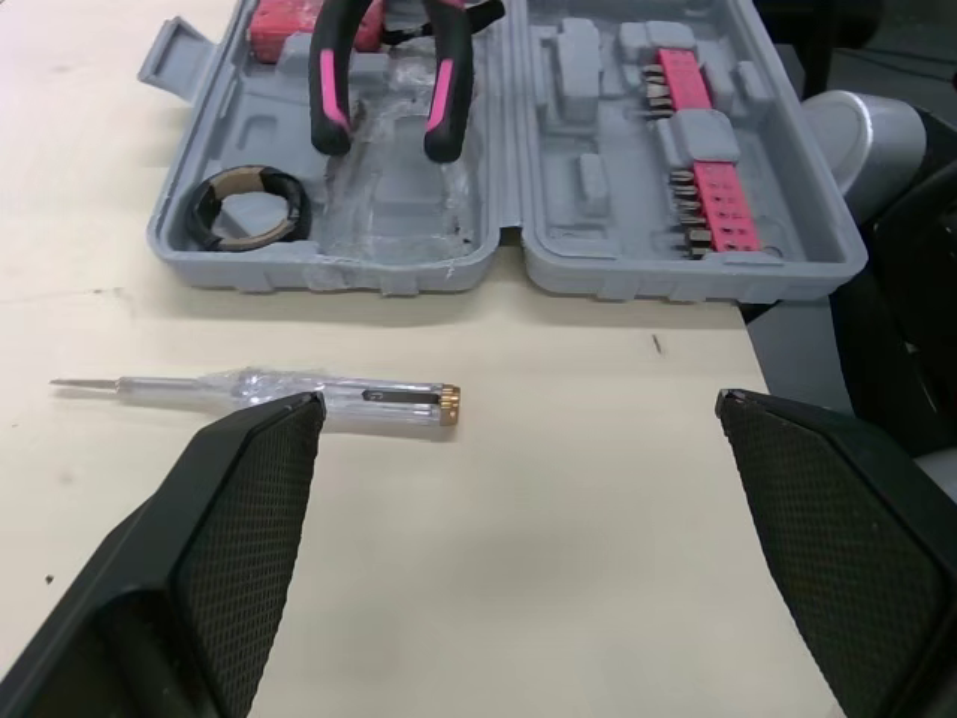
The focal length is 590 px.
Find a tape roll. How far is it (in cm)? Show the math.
Location: (254, 178)
Endpoints: (186, 209), (310, 209)
Size in the image = 310 − 186 = 124 px
Real size ≈ 4.4 cm
Distance = focal length × real size / size in the image = 590 × 4.4 / 124 = 20.9 cm
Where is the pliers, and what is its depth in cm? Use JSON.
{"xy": [446, 103], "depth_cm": 19.1}
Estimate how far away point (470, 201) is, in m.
0.227
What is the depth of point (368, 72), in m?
0.258
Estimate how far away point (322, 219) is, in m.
0.221
